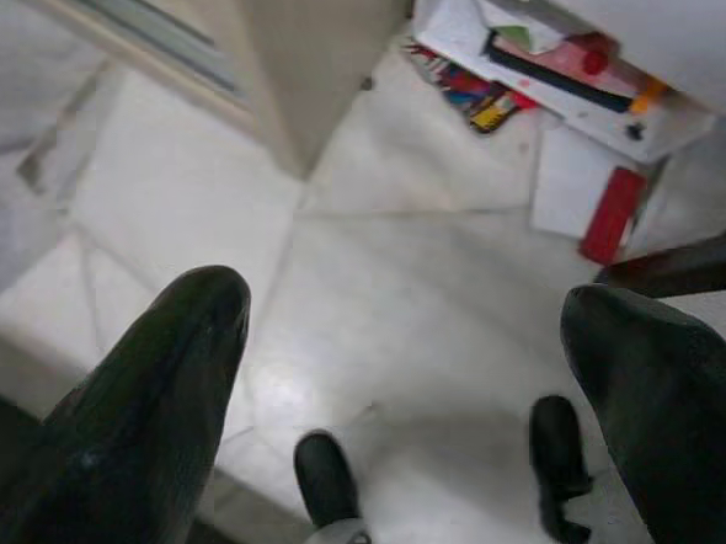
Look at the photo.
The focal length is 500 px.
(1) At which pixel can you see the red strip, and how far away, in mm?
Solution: (612, 213), 654 millimetres
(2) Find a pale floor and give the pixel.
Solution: (385, 330)
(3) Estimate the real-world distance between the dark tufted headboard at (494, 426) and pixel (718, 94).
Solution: I can't see the dark tufted headboard here.
